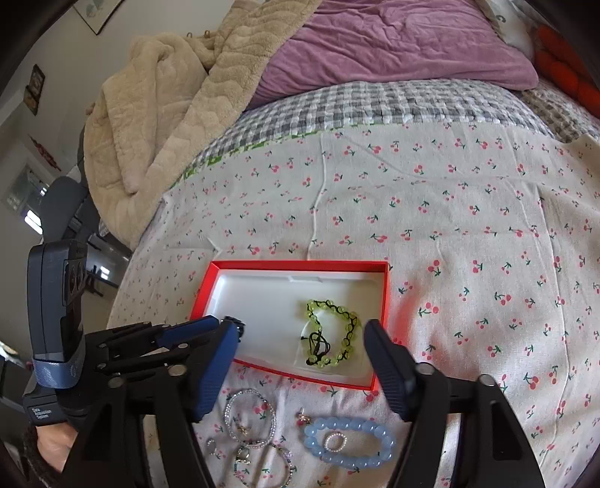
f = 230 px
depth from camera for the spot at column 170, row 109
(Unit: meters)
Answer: 0.55 m.
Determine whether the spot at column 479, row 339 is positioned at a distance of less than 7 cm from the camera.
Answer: No.
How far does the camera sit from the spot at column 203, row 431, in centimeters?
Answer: 19 cm.
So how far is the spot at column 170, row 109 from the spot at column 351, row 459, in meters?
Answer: 0.92 m.
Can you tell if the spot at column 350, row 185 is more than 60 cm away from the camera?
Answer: No.
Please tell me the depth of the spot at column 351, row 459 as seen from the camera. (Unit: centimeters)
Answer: 14 cm.
